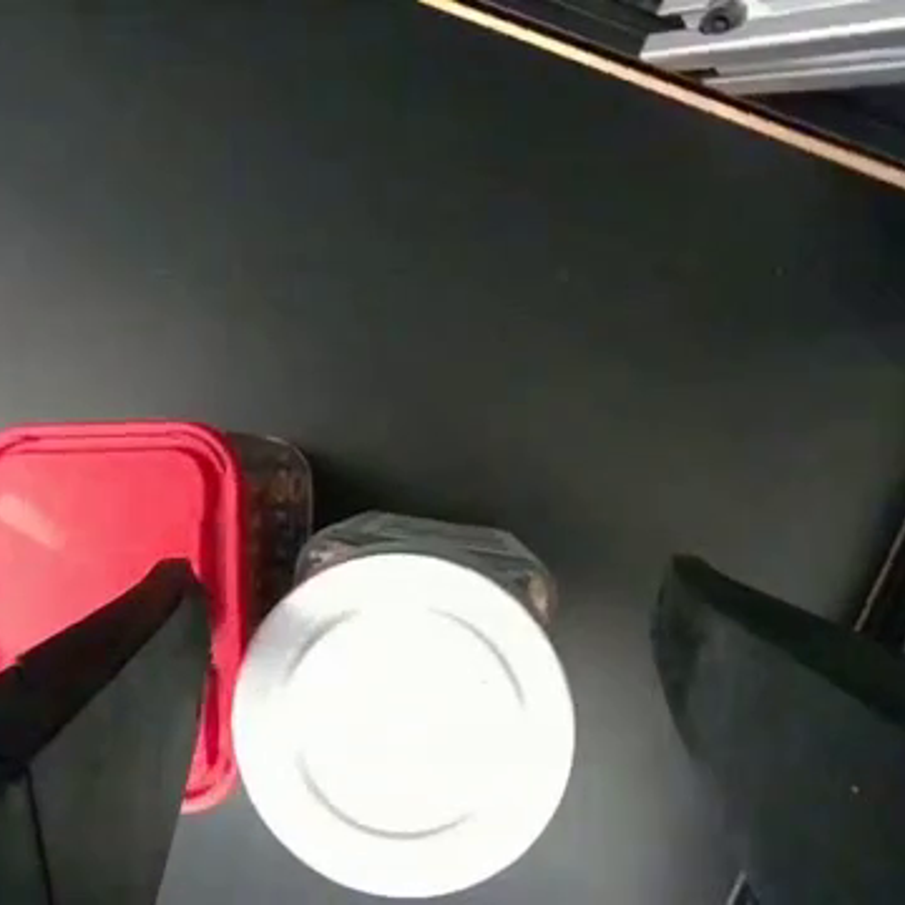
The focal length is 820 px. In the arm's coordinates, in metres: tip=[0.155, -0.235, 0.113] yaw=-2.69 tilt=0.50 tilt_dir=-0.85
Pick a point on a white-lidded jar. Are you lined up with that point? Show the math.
White-lidded jar: at (405, 717)
Where the gripper would land: (429, 602)
Gap right in the image ≈ -0.003 m
Gap up in the image ≈ -0.014 m
Image right, in the arm's axes = (cos(yaw), sin(yaw)) = (cos(-2.69), sin(-2.69)) = (-0.900, -0.436)
Image up, in the arm's axes = (-sin(yaw), cos(yaw)) = (0.436, -0.900)
Move = gap right · image right + gap up · image up = -0.003 · (-0.900, -0.436) + (-0.014) · (0.436, -0.900) = (-0.003, 0.014) m
New position = tip + move = (0.155, -0.235) + (-0.003, 0.014) = (0.152, -0.221) m
Distance to move = √((-0.003)² + 0.014²) = 0.014 m
Lined up (within 0.02 m)? 0.014 < 0.02, so yes
